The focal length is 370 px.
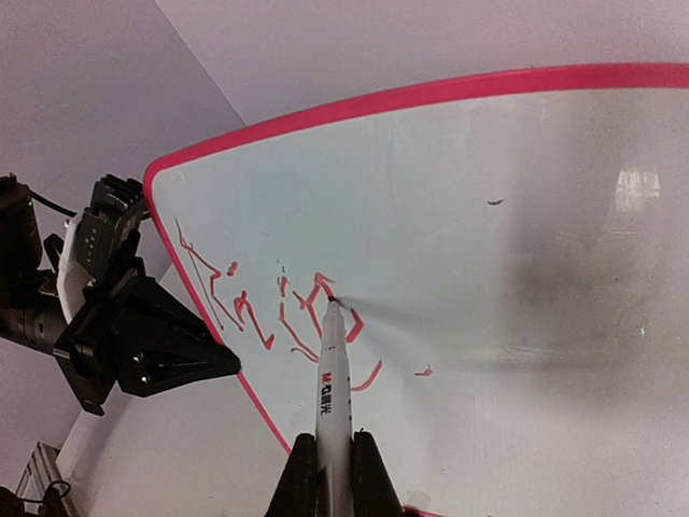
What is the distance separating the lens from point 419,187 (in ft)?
0.360

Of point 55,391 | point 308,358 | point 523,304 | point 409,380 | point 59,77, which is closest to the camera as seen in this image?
point 523,304

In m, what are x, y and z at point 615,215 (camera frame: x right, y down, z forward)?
(0.082, -0.013, 0.088)

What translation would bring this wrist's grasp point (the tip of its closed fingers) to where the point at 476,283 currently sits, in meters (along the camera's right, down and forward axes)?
(0.044, -0.043, 0.023)

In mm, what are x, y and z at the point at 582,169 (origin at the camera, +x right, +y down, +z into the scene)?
(69, -25, 86)

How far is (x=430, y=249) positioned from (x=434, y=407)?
0.280 feet

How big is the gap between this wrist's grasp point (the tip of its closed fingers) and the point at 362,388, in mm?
82

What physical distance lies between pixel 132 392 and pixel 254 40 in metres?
0.520

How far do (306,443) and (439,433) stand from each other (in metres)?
0.115

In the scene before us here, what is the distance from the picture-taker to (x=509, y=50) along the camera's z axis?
0.332 meters

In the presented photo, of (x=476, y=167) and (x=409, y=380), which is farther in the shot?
(x=409, y=380)

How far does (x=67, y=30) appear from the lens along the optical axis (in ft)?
1.316

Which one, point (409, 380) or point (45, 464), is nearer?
point (409, 380)

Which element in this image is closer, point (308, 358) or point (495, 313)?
point (495, 313)

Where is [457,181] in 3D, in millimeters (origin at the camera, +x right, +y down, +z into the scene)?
(35, -23, 104)

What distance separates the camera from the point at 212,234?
0.164 meters

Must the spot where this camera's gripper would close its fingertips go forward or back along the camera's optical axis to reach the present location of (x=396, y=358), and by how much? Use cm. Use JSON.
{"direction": "forward", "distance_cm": 5.8}

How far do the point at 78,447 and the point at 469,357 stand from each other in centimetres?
64.9

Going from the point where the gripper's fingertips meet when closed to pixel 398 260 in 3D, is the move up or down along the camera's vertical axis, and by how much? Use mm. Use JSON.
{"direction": "up", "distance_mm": 51}

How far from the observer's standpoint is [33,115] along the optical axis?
0.403 metres

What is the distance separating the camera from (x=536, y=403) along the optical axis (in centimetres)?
13.6

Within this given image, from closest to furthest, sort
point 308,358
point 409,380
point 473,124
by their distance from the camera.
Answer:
point 473,124 → point 409,380 → point 308,358

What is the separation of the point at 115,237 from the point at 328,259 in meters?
0.112

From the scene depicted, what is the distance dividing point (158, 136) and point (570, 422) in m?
0.686

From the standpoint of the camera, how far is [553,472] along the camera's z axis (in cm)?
15.3

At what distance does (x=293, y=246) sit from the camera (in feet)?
0.477

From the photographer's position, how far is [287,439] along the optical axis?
253mm
